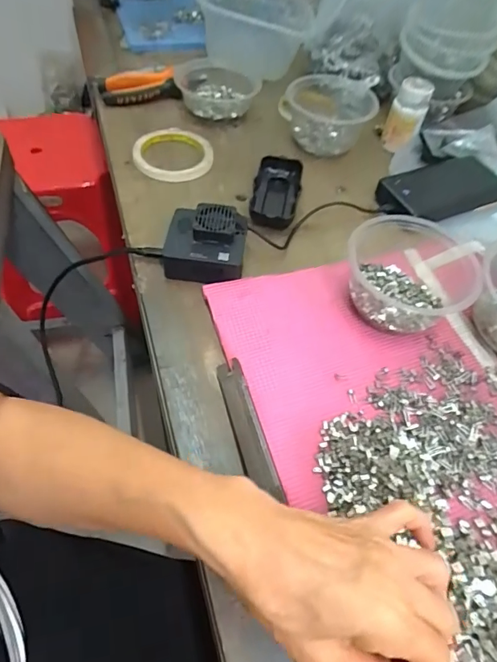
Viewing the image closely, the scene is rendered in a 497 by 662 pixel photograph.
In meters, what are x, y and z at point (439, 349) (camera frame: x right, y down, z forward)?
(0.175, 0.017, 0.409)

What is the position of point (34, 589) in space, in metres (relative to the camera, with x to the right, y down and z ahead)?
(-0.225, 0.272, 0.468)

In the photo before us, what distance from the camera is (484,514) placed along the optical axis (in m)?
0.33

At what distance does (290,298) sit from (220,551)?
0.24 meters

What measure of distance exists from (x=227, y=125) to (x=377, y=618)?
22.49 inches

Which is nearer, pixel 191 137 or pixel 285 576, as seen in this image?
pixel 285 576

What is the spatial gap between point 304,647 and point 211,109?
0.58m

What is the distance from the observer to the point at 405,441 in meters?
0.35

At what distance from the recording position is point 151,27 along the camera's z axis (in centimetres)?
68.4

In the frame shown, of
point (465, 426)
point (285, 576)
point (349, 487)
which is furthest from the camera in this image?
point (465, 426)

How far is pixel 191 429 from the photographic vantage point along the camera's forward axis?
35.8cm

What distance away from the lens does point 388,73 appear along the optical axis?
2.092 feet

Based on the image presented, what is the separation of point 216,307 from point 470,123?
0.47 meters

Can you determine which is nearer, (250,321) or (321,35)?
(250,321)

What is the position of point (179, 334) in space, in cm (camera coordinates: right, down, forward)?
(-6.3, 0.3, 40.7)

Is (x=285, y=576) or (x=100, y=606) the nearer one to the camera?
(x=285, y=576)

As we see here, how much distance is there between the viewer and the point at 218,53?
61.5cm

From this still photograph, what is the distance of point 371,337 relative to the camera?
41.0cm

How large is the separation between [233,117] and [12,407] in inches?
18.68

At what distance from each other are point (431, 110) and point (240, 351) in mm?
456

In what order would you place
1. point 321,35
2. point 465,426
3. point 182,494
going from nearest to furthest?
point 182,494 → point 465,426 → point 321,35

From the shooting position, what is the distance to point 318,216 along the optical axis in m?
0.50

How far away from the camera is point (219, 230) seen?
430 millimetres
